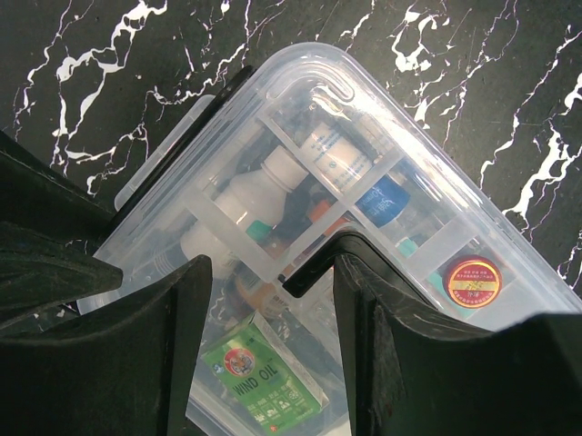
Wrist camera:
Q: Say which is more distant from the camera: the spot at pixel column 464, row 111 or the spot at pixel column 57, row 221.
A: The spot at pixel column 464, row 111 is farther.
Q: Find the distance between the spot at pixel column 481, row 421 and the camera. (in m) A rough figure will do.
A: Depth: 0.05 meters.
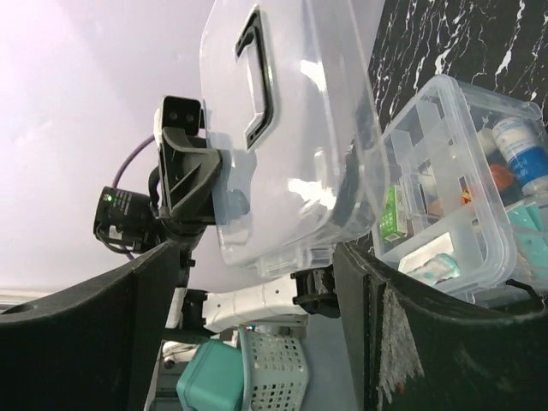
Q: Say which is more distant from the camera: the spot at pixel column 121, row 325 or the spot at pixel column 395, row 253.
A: The spot at pixel column 395, row 253 is farther.
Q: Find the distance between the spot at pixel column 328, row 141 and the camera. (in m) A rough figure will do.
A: Depth: 0.14 meters.
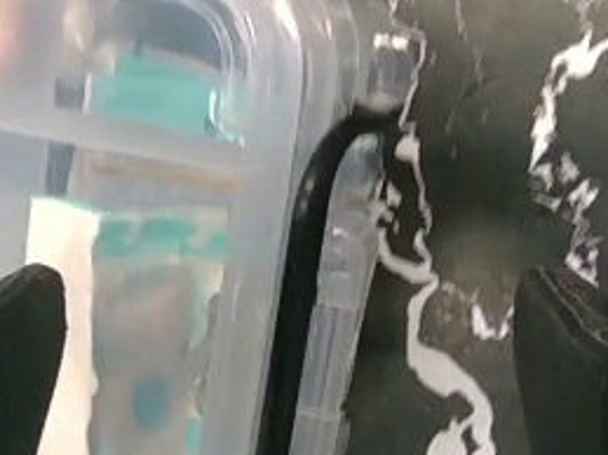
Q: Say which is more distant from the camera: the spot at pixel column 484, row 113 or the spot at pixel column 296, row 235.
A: The spot at pixel column 484, row 113 is farther.
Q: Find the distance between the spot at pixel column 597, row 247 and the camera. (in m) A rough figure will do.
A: Depth: 0.27 meters.
